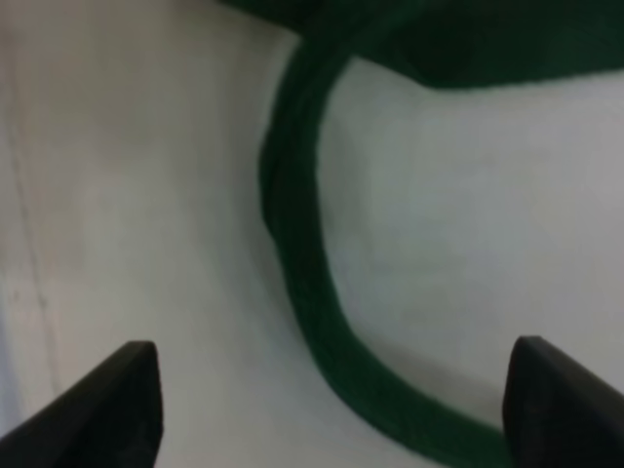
**How far does the surface at (188, 22) lie from the point of view of this shot? Use millimeters. Roughly is fine.**
164

**What's the z-distance of the surface at (432, 171) from the camera? Use millimeters. Roughly is fine.**
180

**What distance is the surface at (33, 295) from the camera at? Use millimeters. Roughly is fine.**
188

**Give the 3D distance separating the surface at (188, 22) and the surface at (33, 295). Use millimeters. Roughly is fine.**
97

